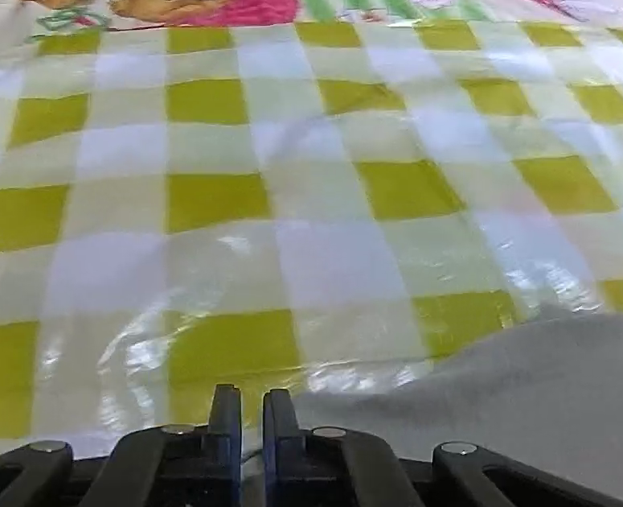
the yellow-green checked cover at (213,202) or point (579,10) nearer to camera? yellow-green checked cover at (213,202)
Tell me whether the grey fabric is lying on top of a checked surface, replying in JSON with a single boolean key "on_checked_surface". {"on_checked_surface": true}
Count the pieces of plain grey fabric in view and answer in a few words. One piece
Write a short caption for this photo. Gripper facing grey cloth on a shiny checked cover
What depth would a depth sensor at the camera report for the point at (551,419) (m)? 0.205
